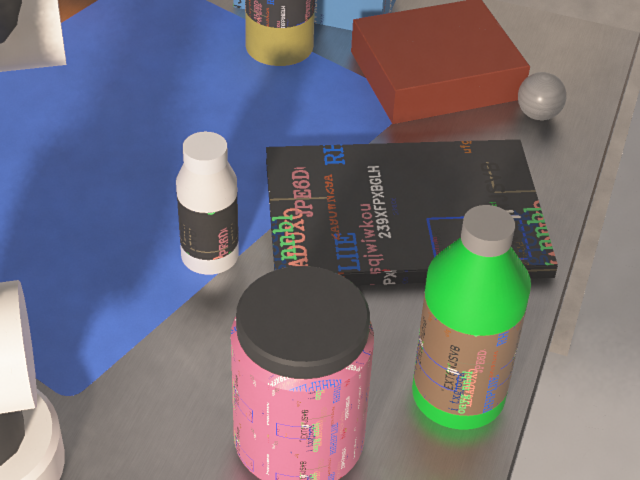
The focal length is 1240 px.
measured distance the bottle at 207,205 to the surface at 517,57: 332 millimetres
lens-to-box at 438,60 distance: 1028 millimetres
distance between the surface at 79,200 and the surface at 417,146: 268 millimetres
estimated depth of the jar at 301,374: 688 millimetres
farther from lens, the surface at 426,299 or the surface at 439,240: the surface at 439,240
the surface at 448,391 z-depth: 783 millimetres
